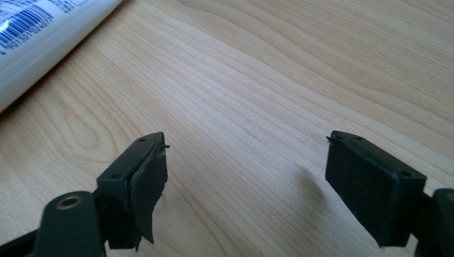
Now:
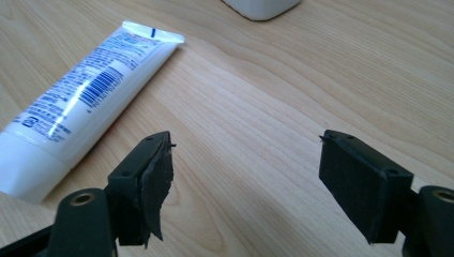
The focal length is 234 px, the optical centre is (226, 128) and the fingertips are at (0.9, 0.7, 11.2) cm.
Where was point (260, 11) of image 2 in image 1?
out of view
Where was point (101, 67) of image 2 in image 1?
[23, 5]
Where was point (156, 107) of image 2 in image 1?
[99, 59]
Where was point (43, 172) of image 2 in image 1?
out of view
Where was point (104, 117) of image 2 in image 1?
[28, 63]
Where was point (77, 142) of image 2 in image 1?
out of view
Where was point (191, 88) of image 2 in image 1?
[141, 39]
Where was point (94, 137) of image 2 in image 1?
[16, 87]
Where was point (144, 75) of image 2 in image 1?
[84, 21]
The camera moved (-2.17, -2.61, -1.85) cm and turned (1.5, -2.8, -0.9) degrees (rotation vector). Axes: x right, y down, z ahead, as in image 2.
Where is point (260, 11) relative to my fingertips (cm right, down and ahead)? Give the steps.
In image 1: out of view, so can't triangulate
Depth: about 19.9 cm
Right of the camera: about 2.9 cm
Down from the camera: about -10.1 cm
Offset = (right, down, depth) - fingertips = (2.9, -10.1, 19.9) - (0.9, 0.7, 11.2) = (2.0, -10.8, 8.7) cm
Between the fingers? no
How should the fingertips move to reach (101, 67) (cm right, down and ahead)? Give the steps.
In image 1: (23, 5)
Lens distortion: small
Without the rotation = (23, 5) rotated by (-1.5, 2.8, 0.9) degrees = (46, 14)
Parallax in x = 46 - 101 = -55 px
Pixels from centre = 46 - 226 = -180 px
Depth = (focal length * move right - pixels from centre * move ahead) / parallax = (234 * (-2.17) - (-180) * (-1.85)) / (-55) = (-507.78 - 333) / (-55) = -840.78 / (-55) = 15.3 cm
Right of the camera = (x - centre x) * depth / focal length = (101 - 226) * 15.3 / 234 = -8.2 cm
Down from the camera = (y - centre y) * depth / focal length = (67 - 128) * 15.3 / 234 = -4.0 cm
Offset = (right, down, depth) - fingertips = (-8.2, -4.0, 15.3) - (0.9, 0.7, 11.2) = (-9.1, -4.7, 4.1) cm
Between the fingers? no
